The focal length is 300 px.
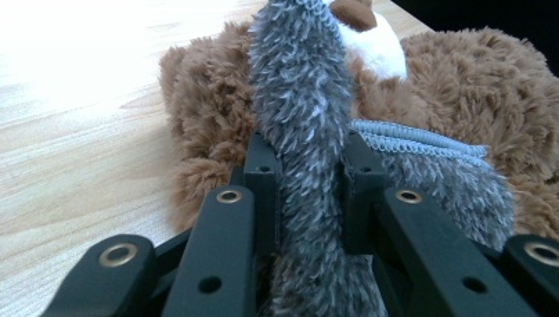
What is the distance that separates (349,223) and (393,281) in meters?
0.020

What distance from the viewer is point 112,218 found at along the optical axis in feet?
0.545

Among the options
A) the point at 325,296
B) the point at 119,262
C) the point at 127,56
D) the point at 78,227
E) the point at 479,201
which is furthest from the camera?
the point at 127,56

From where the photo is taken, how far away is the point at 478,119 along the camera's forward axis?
0.552ft

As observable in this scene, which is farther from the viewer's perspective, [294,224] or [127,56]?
[127,56]

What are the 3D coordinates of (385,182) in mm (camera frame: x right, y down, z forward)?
(29, 6, 81)

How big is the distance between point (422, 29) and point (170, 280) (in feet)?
1.747

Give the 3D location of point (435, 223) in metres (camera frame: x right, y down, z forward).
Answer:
(0.033, 0.014, 0.064)

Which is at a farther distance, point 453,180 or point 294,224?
point 453,180

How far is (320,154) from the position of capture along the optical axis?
0.296 ft

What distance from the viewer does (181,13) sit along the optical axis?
1.003 feet

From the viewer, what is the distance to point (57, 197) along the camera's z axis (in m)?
0.165

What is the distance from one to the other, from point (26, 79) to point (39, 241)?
121 millimetres

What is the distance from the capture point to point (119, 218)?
0.167 meters

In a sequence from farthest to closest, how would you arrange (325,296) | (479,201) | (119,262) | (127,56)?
1. (127,56)
2. (479,201)
3. (325,296)
4. (119,262)

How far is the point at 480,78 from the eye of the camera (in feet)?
0.562

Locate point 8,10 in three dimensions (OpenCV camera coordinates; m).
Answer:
(-0.213, -0.117, 0.239)

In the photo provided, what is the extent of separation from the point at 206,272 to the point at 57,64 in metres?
0.241

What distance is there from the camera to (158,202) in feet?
0.587

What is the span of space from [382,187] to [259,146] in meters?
0.040

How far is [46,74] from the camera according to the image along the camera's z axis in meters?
0.212

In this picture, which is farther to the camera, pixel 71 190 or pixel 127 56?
pixel 127 56

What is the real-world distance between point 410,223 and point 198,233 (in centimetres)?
4.5
